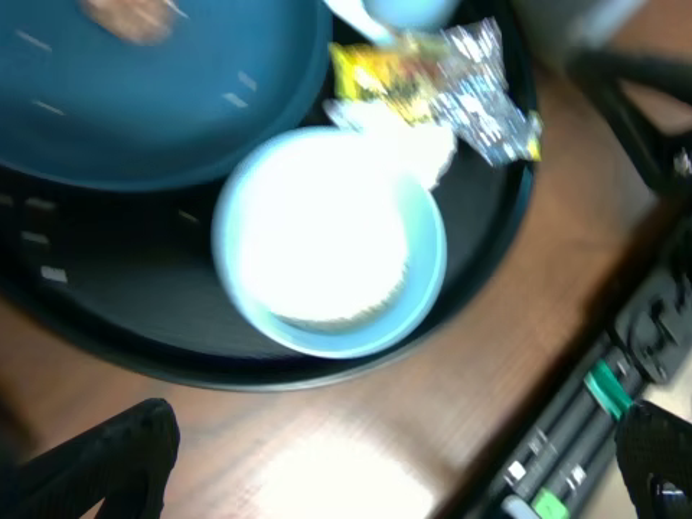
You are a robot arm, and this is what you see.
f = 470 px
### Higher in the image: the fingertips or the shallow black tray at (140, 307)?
the shallow black tray at (140, 307)

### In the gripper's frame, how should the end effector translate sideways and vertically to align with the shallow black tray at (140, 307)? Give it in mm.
140 millimeters left, then 61 millimeters down

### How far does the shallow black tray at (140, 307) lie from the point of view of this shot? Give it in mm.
251 millimeters

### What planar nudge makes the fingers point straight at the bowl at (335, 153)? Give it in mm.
36 millimeters left, then 11 millimeters up

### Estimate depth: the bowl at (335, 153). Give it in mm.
260 millimeters

